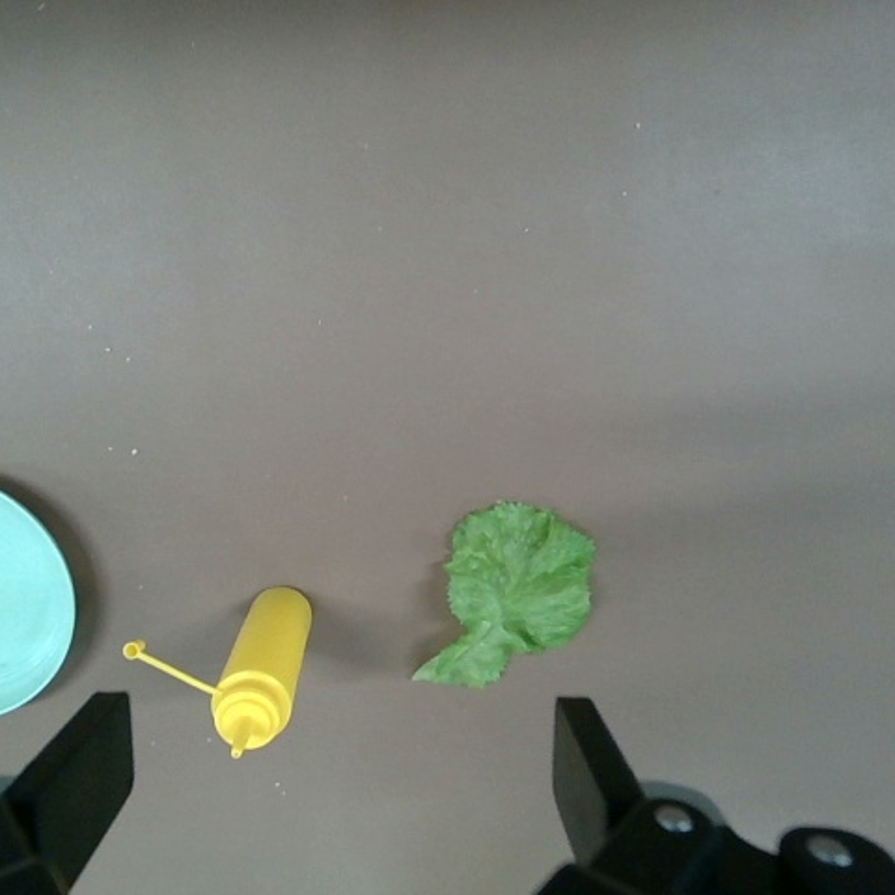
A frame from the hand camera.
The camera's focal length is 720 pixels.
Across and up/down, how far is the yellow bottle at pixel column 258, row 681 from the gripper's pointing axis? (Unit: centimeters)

Left by 6.9 centimeters, then down by 10.6 centimeters

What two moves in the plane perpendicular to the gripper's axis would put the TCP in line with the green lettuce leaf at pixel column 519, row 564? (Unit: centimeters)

Right by 10.6 centimeters, then down by 7.0 centimeters

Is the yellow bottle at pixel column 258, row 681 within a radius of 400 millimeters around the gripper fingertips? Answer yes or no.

Yes

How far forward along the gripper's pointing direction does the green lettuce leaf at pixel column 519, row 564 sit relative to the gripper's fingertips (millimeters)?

376 millimeters

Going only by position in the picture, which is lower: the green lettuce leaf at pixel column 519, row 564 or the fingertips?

The fingertips

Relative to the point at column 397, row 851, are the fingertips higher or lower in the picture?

Higher

